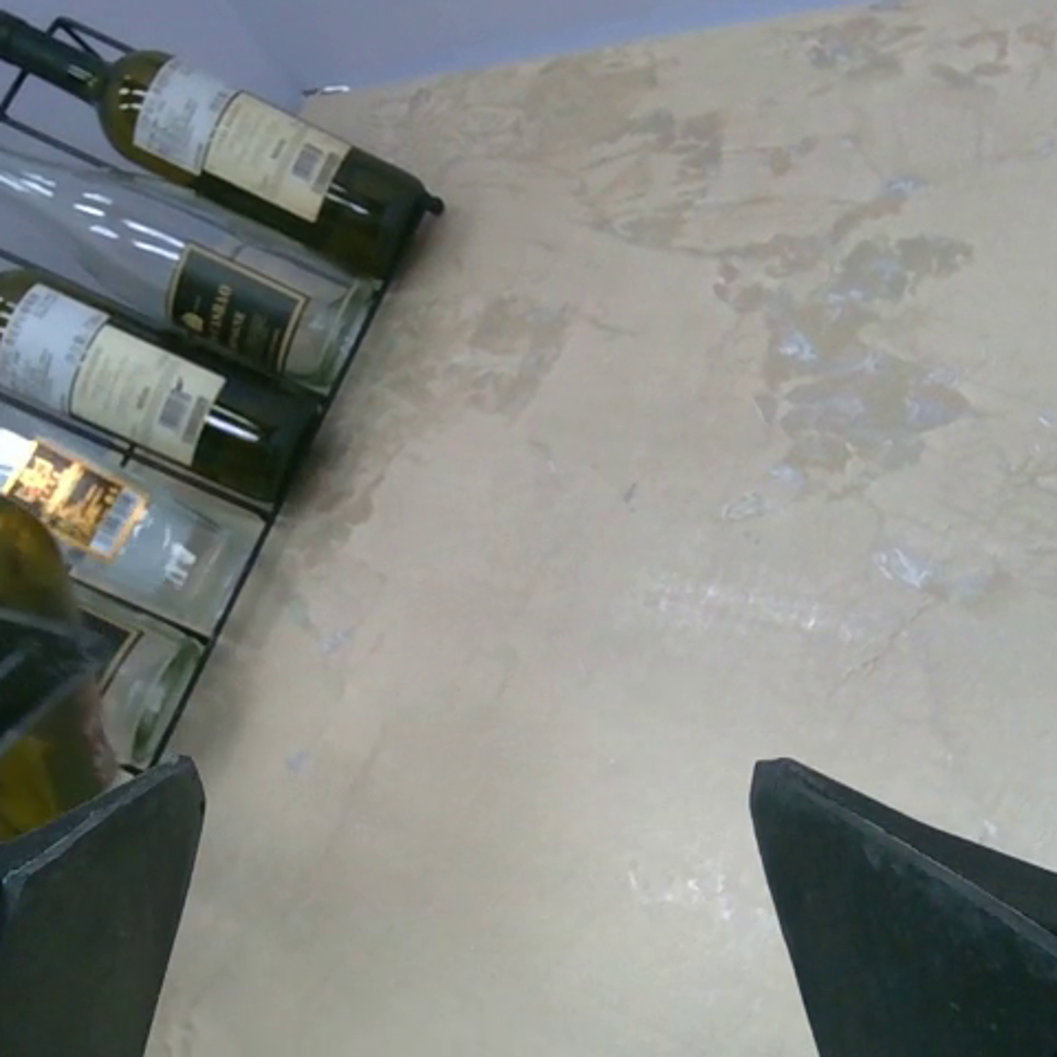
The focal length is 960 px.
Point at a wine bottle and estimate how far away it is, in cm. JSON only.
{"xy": [210, 137], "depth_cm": 59.7}
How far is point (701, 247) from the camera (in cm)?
53.6
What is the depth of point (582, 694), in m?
0.454
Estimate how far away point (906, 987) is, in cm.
9.5
